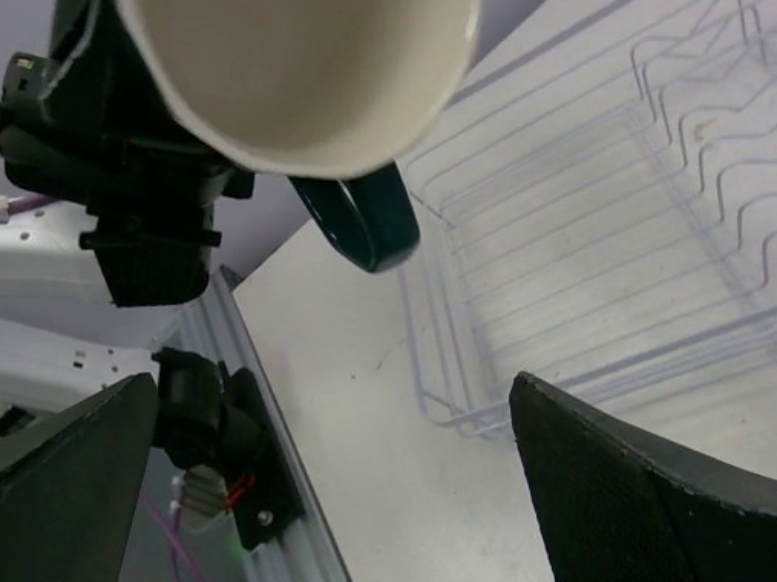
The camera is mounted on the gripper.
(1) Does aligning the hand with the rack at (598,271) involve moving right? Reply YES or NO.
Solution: YES.
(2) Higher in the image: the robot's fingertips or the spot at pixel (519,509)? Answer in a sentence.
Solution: The robot's fingertips are higher in the image.
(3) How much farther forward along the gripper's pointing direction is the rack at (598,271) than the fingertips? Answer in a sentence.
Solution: Depth-wise, along the approach, the rack at (598,271) lies in front of the fingers by 25 cm.
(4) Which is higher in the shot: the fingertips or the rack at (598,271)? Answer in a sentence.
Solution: The rack at (598,271) is higher in the shot.
